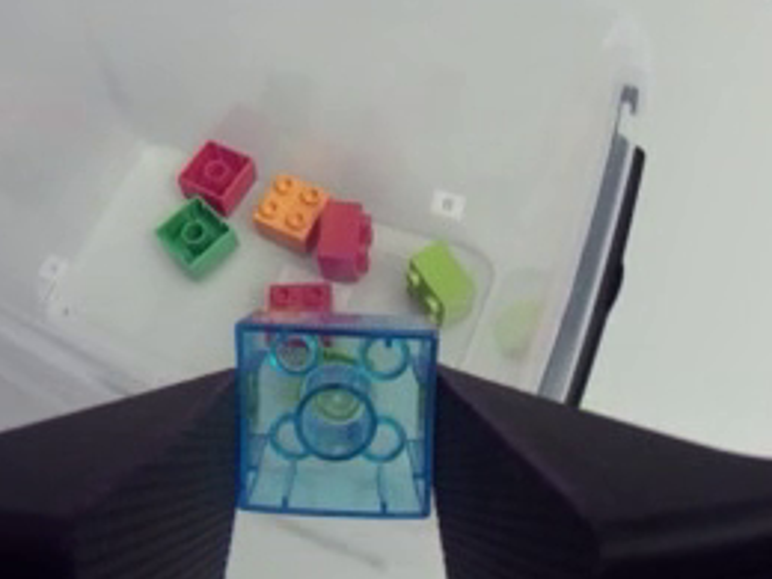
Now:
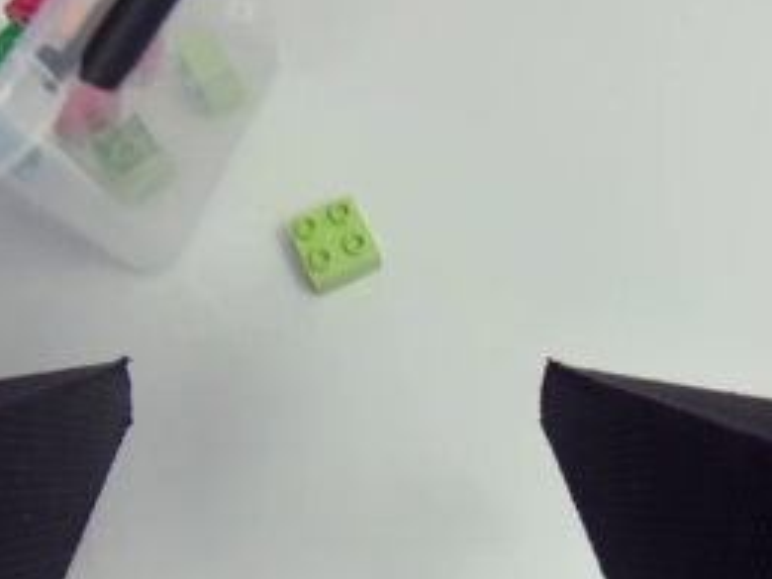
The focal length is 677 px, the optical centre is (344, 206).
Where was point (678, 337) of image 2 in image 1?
out of view
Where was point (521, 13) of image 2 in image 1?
[705, 214]
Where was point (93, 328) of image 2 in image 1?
[327, 542]
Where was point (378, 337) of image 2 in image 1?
hidden
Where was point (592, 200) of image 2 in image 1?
[770, 401]
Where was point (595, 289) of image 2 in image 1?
hidden
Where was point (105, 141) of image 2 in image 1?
hidden
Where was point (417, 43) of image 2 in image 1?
hidden
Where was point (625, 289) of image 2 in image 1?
out of view
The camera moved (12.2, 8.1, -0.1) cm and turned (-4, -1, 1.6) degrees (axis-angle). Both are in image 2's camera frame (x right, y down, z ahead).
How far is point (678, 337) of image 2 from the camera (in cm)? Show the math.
Match in image 1: out of view, so can't triangulate
Estimated depth ≈ 27.6 cm
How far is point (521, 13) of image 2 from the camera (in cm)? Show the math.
Match in image 1: (705, 214)
Lens distortion: too large to triangulate
Estimated depth ≈ 35.6 cm
